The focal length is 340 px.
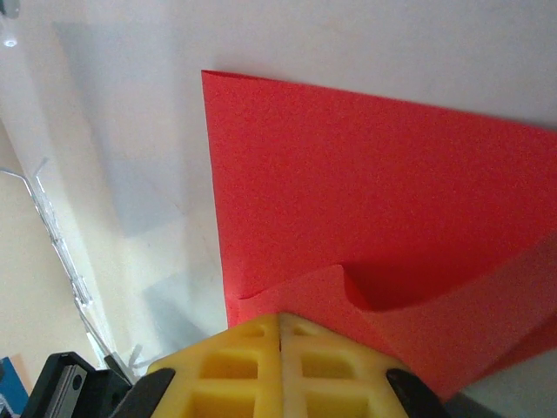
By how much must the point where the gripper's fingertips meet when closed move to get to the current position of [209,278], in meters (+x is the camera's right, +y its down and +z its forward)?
(-0.026, -0.008, 0.031)

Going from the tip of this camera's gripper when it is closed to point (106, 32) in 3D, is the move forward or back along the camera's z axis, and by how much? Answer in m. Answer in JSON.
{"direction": "forward", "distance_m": 0.026}

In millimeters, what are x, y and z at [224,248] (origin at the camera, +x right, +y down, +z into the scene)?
(-15, 12, 102)

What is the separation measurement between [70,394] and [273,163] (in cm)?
14.1

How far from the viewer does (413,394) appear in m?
0.057

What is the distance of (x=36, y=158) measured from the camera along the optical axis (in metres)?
0.376

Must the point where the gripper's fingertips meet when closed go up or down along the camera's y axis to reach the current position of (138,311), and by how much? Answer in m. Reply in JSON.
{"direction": "down", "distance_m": 0.039}

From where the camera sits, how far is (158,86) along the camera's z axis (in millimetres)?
104

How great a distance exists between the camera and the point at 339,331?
3.04 inches

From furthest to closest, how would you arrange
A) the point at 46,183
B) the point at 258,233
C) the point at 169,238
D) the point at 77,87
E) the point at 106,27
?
1. the point at 46,183
2. the point at 77,87
3. the point at 169,238
4. the point at 106,27
5. the point at 258,233

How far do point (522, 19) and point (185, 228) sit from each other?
111mm

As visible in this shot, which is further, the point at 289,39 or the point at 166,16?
the point at 166,16

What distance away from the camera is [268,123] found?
7.1 cm

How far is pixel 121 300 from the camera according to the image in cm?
27.6

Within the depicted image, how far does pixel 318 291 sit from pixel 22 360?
2.502 feet

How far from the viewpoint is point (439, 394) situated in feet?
0.199

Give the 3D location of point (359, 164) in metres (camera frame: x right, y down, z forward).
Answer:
(0.014, -0.008, 0.058)

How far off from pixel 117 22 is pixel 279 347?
110mm

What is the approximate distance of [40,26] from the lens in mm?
182

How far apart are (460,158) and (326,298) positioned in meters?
0.043

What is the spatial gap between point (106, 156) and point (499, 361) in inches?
6.93

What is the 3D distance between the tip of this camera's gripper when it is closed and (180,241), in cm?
6.0

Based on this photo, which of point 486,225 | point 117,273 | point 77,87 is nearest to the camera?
point 486,225

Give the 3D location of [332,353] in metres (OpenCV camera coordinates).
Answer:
(0.012, 0.030, 0.071)

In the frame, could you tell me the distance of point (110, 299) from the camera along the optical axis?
1.054 feet

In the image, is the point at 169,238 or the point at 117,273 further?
the point at 117,273

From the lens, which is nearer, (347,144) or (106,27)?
(347,144)
